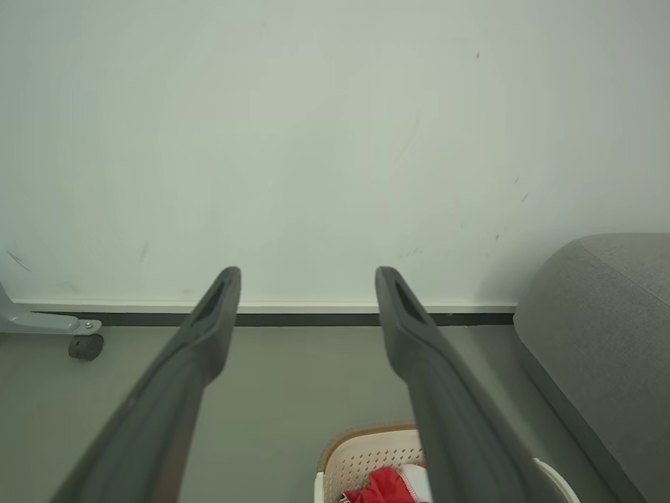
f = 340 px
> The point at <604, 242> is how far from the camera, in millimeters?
614 mm.
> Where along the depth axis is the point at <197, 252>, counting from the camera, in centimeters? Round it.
70 cm.
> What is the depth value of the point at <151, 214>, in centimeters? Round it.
65 cm.
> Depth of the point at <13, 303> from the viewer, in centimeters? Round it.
66 cm.
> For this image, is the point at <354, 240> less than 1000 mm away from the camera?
Yes.
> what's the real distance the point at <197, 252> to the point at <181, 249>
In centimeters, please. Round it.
3 cm.
